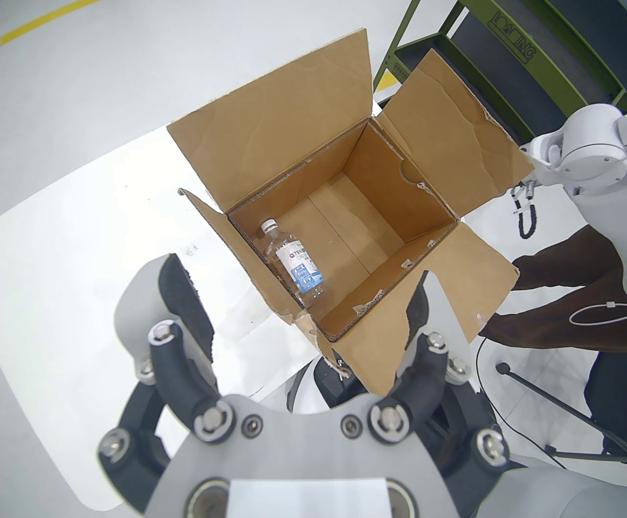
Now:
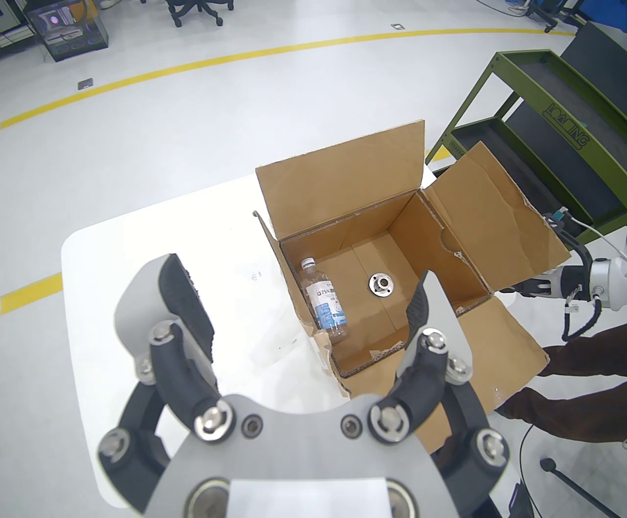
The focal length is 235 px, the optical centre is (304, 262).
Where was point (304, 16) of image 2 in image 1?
out of view
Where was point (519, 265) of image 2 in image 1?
[483, 187]
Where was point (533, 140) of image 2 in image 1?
[480, 55]
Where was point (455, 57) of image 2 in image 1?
out of view
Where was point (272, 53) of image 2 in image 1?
out of view
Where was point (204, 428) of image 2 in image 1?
on the gripper
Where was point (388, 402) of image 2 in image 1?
on the gripper
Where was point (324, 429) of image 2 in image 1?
on the gripper
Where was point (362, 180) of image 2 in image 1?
[304, 112]
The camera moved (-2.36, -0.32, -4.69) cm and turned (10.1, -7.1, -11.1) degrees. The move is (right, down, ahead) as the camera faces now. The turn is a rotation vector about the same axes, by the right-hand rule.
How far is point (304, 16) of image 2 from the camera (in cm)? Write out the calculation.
In image 1: out of view, so can't triangulate
Depth: about 216.1 cm
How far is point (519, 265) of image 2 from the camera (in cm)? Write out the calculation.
In image 1: (483, 187)
Lens distortion: too large to triangulate
Depth: about 38.2 cm
